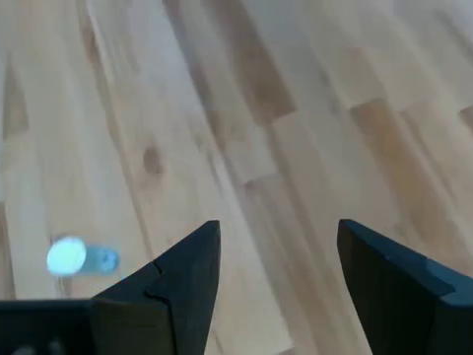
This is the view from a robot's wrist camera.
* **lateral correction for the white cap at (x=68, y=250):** 6 inches left.
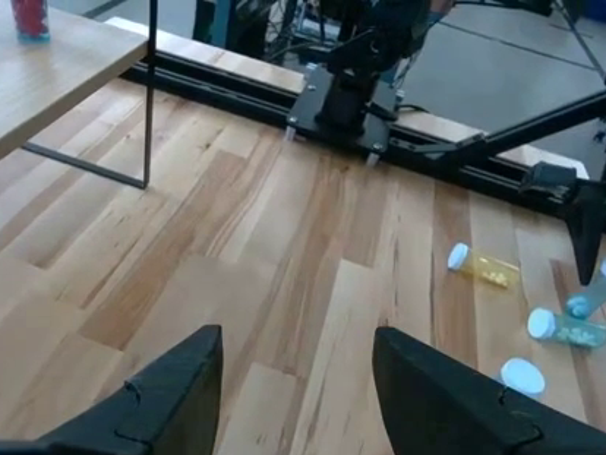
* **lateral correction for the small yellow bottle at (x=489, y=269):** 8 inches right.
